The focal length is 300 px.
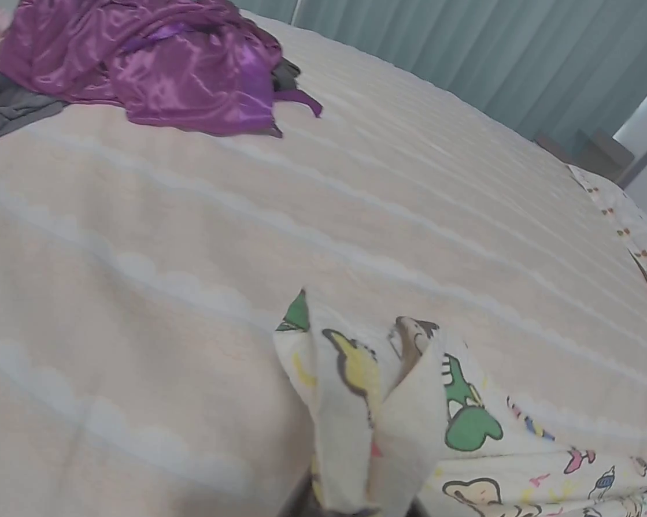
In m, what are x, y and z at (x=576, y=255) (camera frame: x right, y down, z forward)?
(0.398, -0.015, 0.378)

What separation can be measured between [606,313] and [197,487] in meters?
0.479

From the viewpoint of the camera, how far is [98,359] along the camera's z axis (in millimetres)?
114

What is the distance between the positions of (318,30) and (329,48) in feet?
1.846

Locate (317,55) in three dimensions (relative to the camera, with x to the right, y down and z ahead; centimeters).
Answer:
(-2.3, -48.6, 65.0)

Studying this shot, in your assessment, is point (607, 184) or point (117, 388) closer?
point (117, 388)

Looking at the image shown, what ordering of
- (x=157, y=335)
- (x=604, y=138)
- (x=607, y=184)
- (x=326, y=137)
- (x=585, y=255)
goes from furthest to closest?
(x=604, y=138) > (x=607, y=184) > (x=585, y=255) > (x=326, y=137) > (x=157, y=335)

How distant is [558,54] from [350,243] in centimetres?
159.4

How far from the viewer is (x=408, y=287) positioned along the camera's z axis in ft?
0.665

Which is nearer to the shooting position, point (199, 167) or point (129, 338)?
point (129, 338)

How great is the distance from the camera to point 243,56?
11.14 inches

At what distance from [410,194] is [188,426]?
0.888 ft

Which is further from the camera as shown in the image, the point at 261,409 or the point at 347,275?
the point at 347,275

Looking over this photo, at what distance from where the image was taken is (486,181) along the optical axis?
1.368ft

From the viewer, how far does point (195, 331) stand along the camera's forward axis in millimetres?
138

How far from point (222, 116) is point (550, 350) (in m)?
0.356

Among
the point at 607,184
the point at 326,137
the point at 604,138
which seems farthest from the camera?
the point at 604,138

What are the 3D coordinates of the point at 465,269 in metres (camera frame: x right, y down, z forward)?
(0.121, 0.008, 0.240)

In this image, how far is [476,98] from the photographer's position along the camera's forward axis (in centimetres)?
123.7

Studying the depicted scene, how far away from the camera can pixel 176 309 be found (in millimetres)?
143

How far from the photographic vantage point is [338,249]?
0.679 feet

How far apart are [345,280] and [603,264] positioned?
0.553 m

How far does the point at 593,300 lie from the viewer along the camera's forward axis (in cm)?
30.2
